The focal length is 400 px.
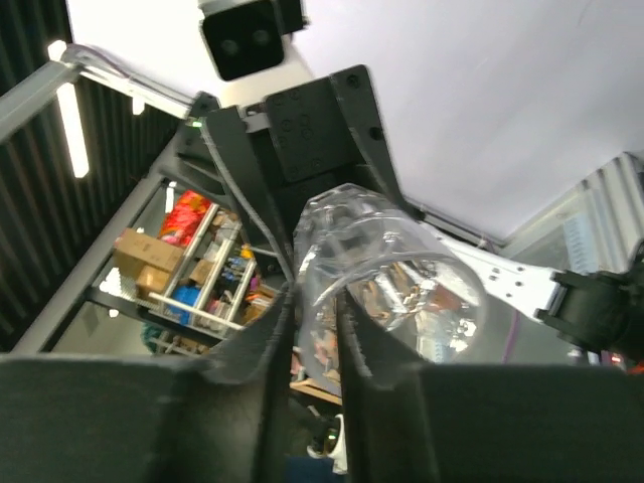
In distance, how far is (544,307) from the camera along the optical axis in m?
0.44

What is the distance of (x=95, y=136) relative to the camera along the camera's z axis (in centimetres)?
333.7

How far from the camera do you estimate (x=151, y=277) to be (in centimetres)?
384.9

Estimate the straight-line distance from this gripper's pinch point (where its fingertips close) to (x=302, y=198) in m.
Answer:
0.09

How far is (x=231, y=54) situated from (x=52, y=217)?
12.292ft

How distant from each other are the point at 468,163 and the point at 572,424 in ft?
2.43

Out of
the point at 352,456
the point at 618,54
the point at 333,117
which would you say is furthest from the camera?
the point at 618,54

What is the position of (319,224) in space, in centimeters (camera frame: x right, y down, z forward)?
(-0.2, -0.7, 16.0)

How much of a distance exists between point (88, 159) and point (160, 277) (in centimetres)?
124.4

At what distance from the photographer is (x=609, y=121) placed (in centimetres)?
58.4

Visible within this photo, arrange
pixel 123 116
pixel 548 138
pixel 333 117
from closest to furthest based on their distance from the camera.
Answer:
1. pixel 333 117
2. pixel 548 138
3. pixel 123 116

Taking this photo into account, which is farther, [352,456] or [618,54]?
[618,54]

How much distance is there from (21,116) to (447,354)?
0.77 m

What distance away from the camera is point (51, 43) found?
2431 mm

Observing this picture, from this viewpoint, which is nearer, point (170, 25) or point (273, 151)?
point (273, 151)

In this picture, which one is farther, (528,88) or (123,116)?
(123,116)

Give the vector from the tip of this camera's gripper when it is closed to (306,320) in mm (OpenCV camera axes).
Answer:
(-2, 5, -33)

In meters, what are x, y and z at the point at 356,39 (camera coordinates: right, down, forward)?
(0.050, -0.301, 0.585)

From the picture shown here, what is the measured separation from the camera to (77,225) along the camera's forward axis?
3598mm

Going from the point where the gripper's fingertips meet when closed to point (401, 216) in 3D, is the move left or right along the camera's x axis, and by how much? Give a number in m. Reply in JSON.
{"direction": "right", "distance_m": 0.031}

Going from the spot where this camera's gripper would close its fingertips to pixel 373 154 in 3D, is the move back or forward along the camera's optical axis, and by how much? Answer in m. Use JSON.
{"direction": "forward", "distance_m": 0.049}

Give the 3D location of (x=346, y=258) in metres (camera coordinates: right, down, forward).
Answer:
(0.007, 0.005, 0.121)

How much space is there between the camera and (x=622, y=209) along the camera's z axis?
58.0cm

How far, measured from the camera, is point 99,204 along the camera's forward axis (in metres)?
3.78

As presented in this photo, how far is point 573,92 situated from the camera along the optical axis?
56.4 cm

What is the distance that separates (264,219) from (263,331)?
100mm

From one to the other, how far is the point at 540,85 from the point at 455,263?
0.57 m
